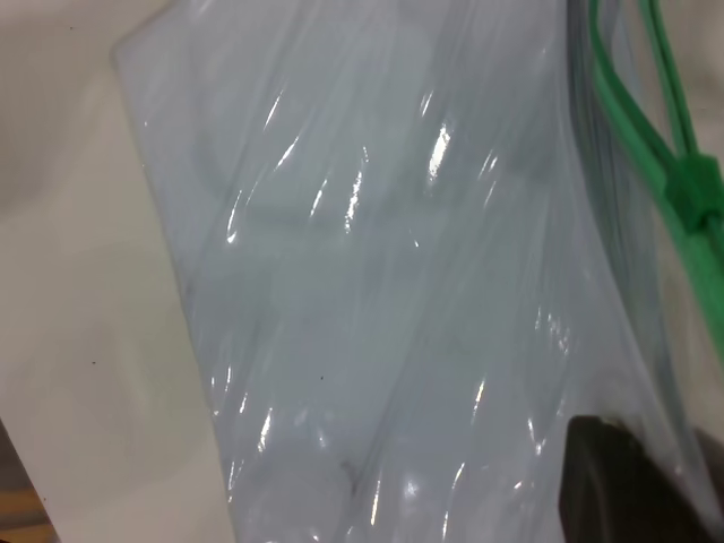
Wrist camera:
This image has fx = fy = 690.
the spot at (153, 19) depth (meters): 0.351
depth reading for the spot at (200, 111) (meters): 0.326
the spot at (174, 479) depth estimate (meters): 0.295
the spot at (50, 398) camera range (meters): 0.332
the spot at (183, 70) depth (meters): 0.335
